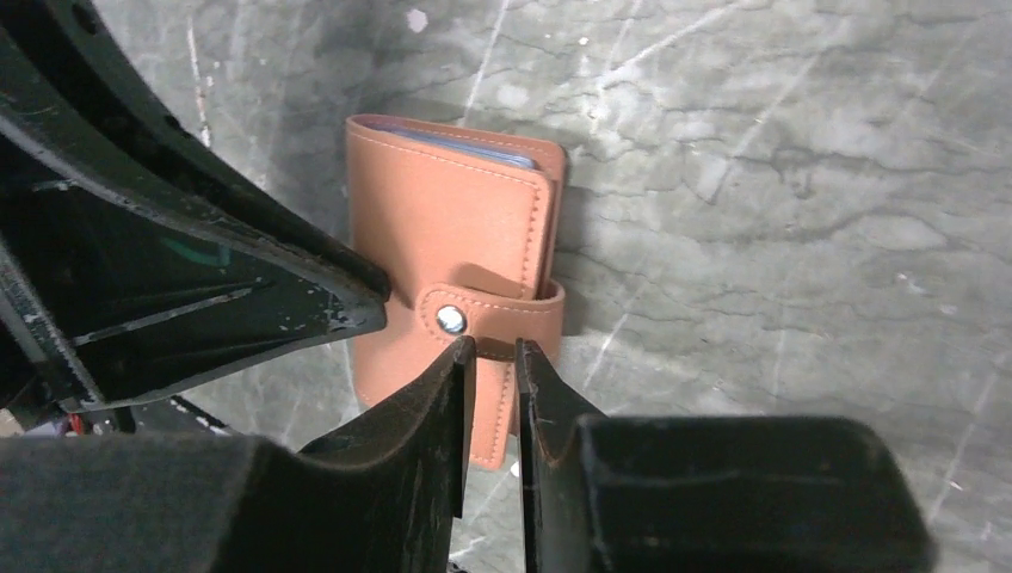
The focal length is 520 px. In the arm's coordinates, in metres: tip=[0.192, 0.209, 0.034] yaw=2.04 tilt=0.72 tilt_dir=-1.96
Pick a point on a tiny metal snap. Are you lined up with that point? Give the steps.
Tiny metal snap: pixel (451, 319)
Spot straight below the gripper: (539, 316)
Error right in the image ≈ -0.020 m
Error up in the image ≈ 0.002 m
Image right, in the arm's axes = (cos(yaw), sin(yaw)) = (cos(2.04), sin(2.04)) = (-0.452, 0.892)
Image up, in the arm's axes = (-sin(yaw), cos(yaw)) = (-0.892, -0.452)
Move = error right * image right + error up * image up = -0.020 * (-0.452, 0.892) + 0.002 * (-0.892, -0.452) = (0.007, -0.019) m
New position = tip + move = (0.192, 0.209) + (0.007, -0.019) = (0.199, 0.190) m
Length of the move = sqrt(0.007^2 + (-0.019)^2) = 0.02025 m
Lined up (within 0.02 m)? 0.02025 >= 0.02, so no
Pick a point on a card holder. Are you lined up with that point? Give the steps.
Card holder: pixel (455, 188)
Spot straight below the gripper: (539, 316)
Error right in the image ≈ -0.017 m
Error up in the image ≈ 0.043 m
Image right, in the arm's axes = (cos(yaw), sin(yaw)) = (cos(2.04), sin(2.04)) = (-0.452, 0.892)
Image up, in the arm's axes = (-sin(yaw), cos(yaw)) = (-0.892, -0.452)
Move = error right * image right + error up * image up = -0.017 * (-0.452, 0.892) + 0.043 * (-0.892, -0.452) = (-0.031, -0.035) m
New position = tip + move = (0.192, 0.209) + (-0.031, -0.035) = (0.161, 0.174) m
Length of the move = sqrt((-0.031)^2 + (-0.035)^2) = 0.047 m
Lined up (within 0.02 m)? 0.047 >= 0.02, so no
